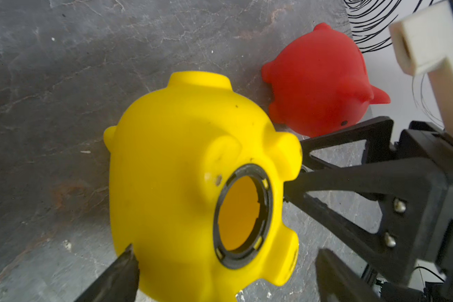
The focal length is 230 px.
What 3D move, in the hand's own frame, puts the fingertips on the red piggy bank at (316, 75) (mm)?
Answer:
right 92 mm / up 24 mm / forward 169 mm
